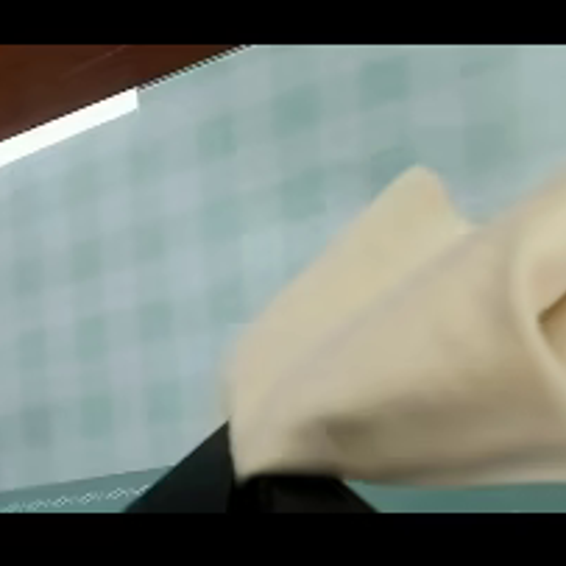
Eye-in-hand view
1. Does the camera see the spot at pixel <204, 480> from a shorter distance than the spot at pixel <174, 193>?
yes
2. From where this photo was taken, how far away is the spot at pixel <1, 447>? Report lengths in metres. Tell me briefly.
I'd estimate 0.668 m.
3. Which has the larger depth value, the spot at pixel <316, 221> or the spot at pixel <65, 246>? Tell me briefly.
The spot at pixel <65, 246> is farther.
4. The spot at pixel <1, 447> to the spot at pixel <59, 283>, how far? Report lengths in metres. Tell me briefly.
They're about 0.191 m apart.
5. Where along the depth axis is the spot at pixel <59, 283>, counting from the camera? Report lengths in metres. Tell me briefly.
0.662 m or so.
